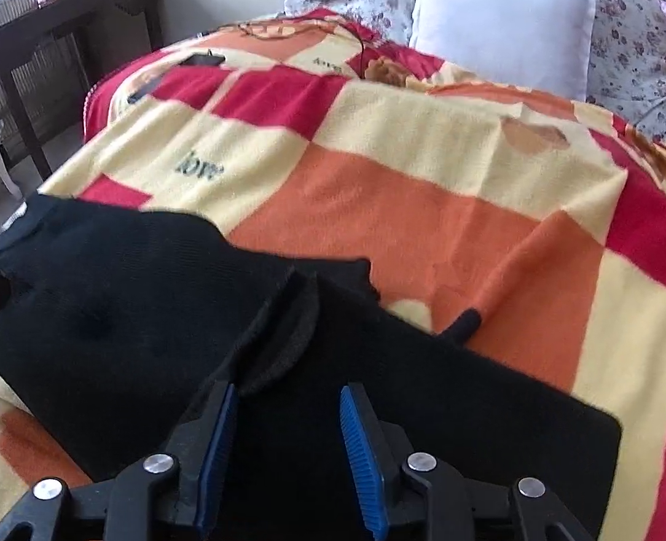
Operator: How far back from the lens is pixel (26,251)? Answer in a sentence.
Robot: The depth is 19.8 cm.
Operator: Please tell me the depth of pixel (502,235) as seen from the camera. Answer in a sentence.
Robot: Pixel (502,235) sits about 22.6 cm away.
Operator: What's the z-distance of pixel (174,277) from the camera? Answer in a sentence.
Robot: I'd estimate 17.4 cm.
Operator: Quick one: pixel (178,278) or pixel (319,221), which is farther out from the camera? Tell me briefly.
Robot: Farther: pixel (319,221)
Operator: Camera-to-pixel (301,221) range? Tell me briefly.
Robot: About 24.8 cm from the camera.
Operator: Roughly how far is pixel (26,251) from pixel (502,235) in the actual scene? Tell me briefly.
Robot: approx 32.0 cm
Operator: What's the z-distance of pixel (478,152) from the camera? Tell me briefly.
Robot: Estimated at 25.0 cm.
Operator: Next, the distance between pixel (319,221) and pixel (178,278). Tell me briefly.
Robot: About 10.6 cm, straight-line.
